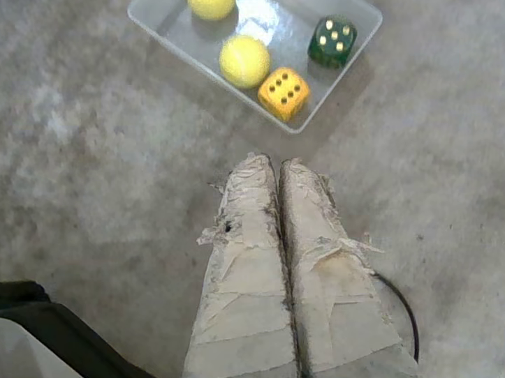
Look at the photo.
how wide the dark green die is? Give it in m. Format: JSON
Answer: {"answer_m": 0.050}
